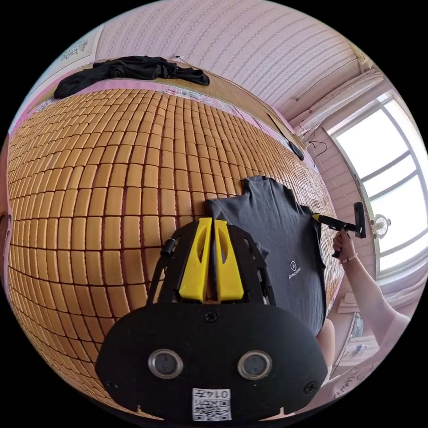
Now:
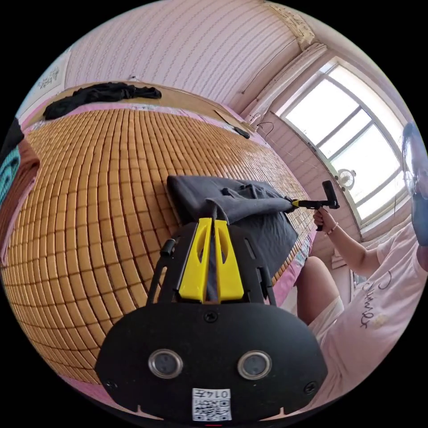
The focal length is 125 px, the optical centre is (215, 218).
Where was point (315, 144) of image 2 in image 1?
[360, 177]
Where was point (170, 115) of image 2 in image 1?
[220, 112]
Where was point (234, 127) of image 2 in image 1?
[288, 141]
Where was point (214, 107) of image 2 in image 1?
[267, 110]
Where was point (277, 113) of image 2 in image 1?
[329, 132]
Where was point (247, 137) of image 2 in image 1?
[302, 159]
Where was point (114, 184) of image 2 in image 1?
[113, 284]
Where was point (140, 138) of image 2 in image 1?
[168, 155]
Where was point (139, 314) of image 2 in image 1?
on the gripper
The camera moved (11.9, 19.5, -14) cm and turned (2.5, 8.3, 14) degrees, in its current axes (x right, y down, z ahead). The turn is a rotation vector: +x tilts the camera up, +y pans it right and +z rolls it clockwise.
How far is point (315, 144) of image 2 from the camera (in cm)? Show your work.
Same point in image 1: (360, 177)
Lens distortion: too large to triangulate
Depth by eye: about 147.8 cm
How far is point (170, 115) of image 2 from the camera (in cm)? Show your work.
Same point in image 1: (220, 112)
Lens distortion: too large to triangulate
Depth by eye: about 53.9 cm
